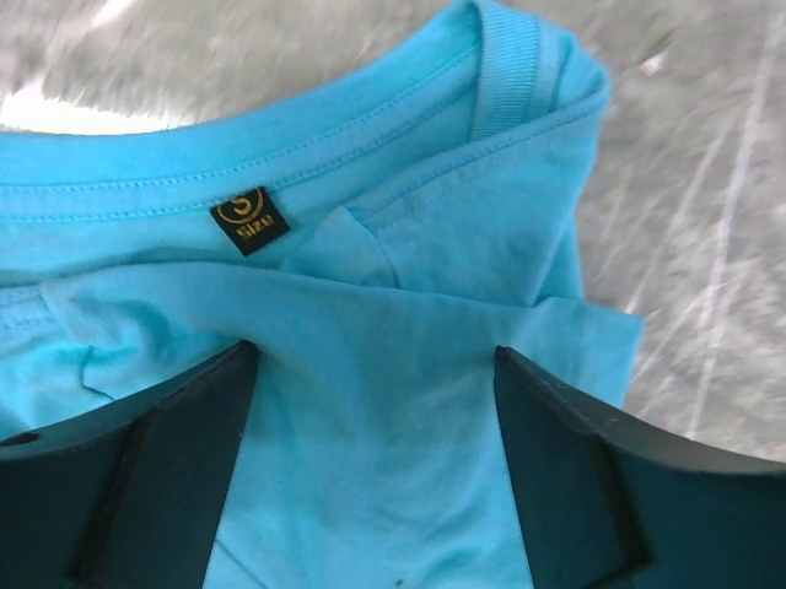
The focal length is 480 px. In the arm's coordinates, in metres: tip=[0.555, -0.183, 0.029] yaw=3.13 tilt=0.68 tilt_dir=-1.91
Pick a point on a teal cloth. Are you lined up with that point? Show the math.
Teal cloth: at (426, 174)
Spot straight below the gripper: (372, 354)
Gap right in the picture ≈ 0.016 m
Gap up in the picture ≈ 0.054 m
Picture right, in the arm's axes = (cos(yaw), sin(yaw)) = (cos(3.13), sin(3.13)) = (-1.000, 0.012)
Picture up, in the arm's axes = (-sin(yaw), cos(yaw)) = (-0.012, -1.000)
Move = gap right * picture right + gap up * picture up = 0.016 * (-1.000, 0.012) + 0.054 * (-0.012, -1.000) = (-0.017, -0.054) m
New position = tip + move = (0.555, -0.183) + (-0.017, -0.054) = (0.538, -0.237) m
Length of the move = sqrt((-0.017)^2 + (-0.054)^2) = 0.057 m
Lined up (within 0.02 m)? 0.057 >= 0.02, so no
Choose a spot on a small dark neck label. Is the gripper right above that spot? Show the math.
Small dark neck label: at (249, 217)
Spot straight below the gripper: (372, 354)
Gap right in the picture ≈ -0.034 m
Gap up in the picture ≈ 0.043 m
Picture right, in the arm's axes = (cos(yaw), sin(yaw)) = (cos(3.13), sin(3.13)) = (-1.000, 0.012)
Picture up, in the arm's axes = (-sin(yaw), cos(yaw)) = (-0.012, -1.000)
Move = gap right * picture right + gap up * picture up = -0.034 * (-1.000, 0.012) + 0.043 * (-0.012, -1.000) = (0.033, -0.043) m
New position = tip + move = (0.555, -0.183) + (0.033, -0.043) = (0.588, -0.226) m
Length of the move = sqrt(0.033^2 + (-0.043)^2) = 0.054 m
Lined up (within 0.02 m)? 0.054 >= 0.02, so no
